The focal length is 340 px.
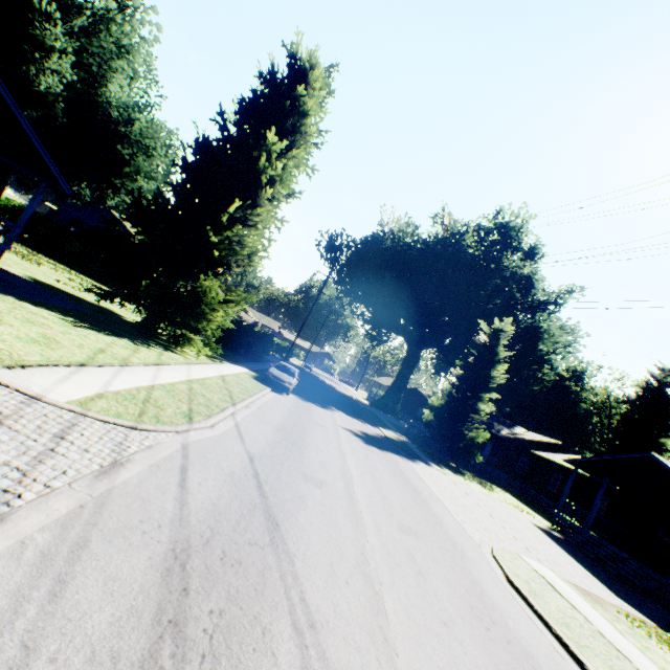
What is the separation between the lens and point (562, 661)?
6.17 meters

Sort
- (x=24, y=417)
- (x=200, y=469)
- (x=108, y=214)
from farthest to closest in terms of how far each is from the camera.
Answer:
1. (x=108, y=214)
2. (x=200, y=469)
3. (x=24, y=417)

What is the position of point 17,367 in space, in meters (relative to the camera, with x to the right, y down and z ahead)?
(-6.09, 0.63, 6.42)

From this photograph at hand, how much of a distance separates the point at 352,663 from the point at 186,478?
3.59 m

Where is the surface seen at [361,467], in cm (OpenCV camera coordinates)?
(100, 496, 1255)

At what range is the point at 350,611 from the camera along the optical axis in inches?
179

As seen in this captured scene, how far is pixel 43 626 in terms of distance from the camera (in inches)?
103

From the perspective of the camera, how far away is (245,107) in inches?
705

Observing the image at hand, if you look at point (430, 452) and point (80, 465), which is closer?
point (80, 465)

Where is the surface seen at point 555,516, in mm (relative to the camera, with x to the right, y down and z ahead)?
(15181, 12513, 23078)

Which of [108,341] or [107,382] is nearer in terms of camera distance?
[107,382]

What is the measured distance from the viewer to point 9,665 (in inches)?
90.9

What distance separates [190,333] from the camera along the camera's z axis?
57.0ft

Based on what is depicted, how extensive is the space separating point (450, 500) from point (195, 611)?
1356 centimetres

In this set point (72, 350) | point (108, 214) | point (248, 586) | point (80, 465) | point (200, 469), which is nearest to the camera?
point (248, 586)

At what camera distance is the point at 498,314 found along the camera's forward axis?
52969mm

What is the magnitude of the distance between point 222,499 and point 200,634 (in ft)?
8.37

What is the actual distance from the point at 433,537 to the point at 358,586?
4778 mm

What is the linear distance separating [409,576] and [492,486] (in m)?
27.2

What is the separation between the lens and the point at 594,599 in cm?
1101

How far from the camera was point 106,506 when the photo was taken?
164 inches

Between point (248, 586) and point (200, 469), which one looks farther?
point (200, 469)

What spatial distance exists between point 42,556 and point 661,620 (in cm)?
1996
